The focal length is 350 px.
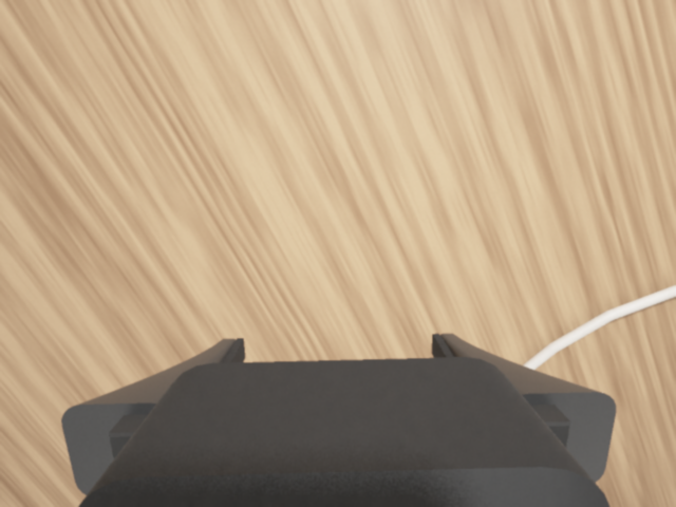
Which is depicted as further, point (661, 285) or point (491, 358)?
point (661, 285)

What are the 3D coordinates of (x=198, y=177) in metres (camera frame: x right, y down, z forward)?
(-0.070, -0.038, 0.175)

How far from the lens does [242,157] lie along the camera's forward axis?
17.3 centimetres

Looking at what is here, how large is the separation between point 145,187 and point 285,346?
11.2 centimetres

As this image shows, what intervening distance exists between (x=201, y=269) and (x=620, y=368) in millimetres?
254

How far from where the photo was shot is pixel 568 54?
0.553ft

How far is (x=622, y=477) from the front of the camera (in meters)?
0.23

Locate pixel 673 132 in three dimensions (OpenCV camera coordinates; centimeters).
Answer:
(17.3, -6.2, 18.0)

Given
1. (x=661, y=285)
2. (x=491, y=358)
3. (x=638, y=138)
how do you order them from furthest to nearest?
(x=661, y=285) > (x=638, y=138) > (x=491, y=358)

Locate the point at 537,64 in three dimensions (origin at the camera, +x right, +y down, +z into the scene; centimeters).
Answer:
(9.6, -9.1, 16.9)

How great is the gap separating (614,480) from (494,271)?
0.18m

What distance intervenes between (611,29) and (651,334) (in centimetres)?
17.0

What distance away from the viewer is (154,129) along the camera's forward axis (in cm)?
16.8

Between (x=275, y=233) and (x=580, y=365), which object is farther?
(x=580, y=365)

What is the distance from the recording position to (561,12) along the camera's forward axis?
16.4cm

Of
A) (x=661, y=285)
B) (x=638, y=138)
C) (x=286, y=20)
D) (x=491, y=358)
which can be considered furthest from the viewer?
(x=661, y=285)

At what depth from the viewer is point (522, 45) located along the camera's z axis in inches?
6.57

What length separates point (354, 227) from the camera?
0.18 meters

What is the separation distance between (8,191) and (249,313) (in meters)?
0.13

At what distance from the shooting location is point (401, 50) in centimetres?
16.5

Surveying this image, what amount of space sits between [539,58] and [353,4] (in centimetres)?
9.3

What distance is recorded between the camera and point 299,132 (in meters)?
0.17

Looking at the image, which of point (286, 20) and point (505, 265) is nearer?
point (286, 20)
